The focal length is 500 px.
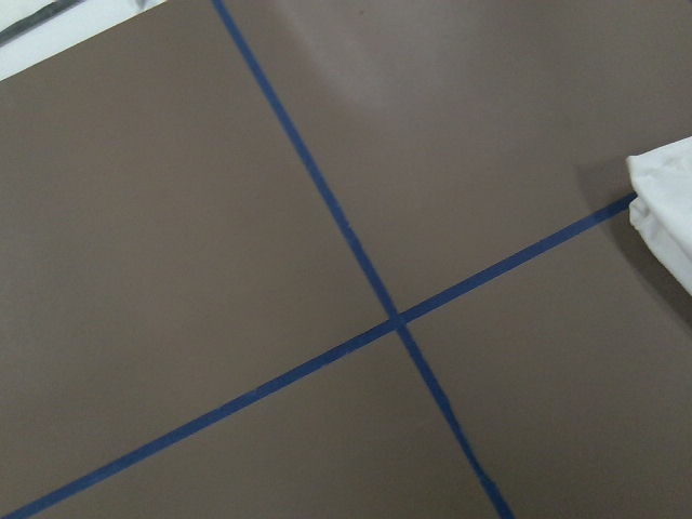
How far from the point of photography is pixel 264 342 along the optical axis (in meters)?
0.422

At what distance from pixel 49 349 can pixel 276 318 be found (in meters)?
0.200

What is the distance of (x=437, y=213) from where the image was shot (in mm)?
436

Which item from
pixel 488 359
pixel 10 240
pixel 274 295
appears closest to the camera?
pixel 488 359

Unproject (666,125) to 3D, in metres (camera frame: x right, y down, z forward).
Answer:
(0.279, -0.119, 0.436)

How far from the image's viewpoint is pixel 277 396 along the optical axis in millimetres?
410

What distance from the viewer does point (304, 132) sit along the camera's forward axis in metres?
0.464

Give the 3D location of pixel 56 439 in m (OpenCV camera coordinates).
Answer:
(-0.241, 0.147, 0.416)

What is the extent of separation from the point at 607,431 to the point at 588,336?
0.073 m

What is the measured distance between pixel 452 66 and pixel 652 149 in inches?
7.45

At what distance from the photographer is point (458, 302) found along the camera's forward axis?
41.6 cm

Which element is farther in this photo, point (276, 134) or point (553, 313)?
point (276, 134)

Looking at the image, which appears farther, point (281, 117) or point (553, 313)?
point (281, 117)

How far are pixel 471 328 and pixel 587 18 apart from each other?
0.313 metres

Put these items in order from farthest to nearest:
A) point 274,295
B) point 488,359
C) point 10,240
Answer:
point 10,240, point 274,295, point 488,359

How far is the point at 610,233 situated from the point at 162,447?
40.9 centimetres

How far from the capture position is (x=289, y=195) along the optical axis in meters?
0.451

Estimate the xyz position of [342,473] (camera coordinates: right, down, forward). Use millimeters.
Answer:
(-3, 165, 393)

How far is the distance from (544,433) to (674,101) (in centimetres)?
31.1

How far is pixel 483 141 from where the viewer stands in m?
0.448

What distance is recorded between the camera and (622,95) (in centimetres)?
44.6

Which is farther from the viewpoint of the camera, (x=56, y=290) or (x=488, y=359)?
(x=56, y=290)

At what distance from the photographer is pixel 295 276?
1.420ft
